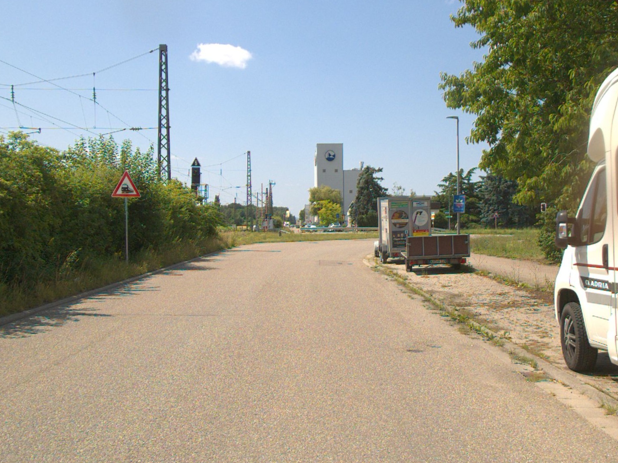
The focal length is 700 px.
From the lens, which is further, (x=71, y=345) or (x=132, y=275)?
(x=132, y=275)

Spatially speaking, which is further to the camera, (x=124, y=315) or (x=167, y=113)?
(x=167, y=113)

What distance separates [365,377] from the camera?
6891mm

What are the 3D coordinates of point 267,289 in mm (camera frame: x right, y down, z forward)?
(-938, 1262, 16030)

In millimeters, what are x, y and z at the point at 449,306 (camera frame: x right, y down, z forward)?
(2520, 1286, 12533)

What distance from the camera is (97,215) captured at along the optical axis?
61.4ft

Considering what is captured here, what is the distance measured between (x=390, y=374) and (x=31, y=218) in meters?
9.48

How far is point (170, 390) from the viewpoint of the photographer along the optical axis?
6.38 meters

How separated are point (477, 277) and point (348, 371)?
11.9 m

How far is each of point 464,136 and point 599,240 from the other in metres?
5.84

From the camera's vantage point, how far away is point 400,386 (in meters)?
6.59

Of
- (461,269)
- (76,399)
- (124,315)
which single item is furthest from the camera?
(461,269)

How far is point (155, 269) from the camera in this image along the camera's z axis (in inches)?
837

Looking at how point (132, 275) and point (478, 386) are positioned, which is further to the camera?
point (132, 275)

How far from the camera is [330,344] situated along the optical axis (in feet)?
29.1

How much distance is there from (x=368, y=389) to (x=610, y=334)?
89.0 inches

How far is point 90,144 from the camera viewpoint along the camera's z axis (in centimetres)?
2377

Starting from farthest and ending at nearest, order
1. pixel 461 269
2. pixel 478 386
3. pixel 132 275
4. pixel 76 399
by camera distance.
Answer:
pixel 461 269 → pixel 132 275 → pixel 478 386 → pixel 76 399

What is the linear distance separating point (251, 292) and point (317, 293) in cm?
144

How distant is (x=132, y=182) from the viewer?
2079 centimetres

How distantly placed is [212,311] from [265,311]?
0.89 meters

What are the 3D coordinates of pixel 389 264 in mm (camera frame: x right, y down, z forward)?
(3005, 1149, 26046)

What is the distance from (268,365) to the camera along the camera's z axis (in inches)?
296
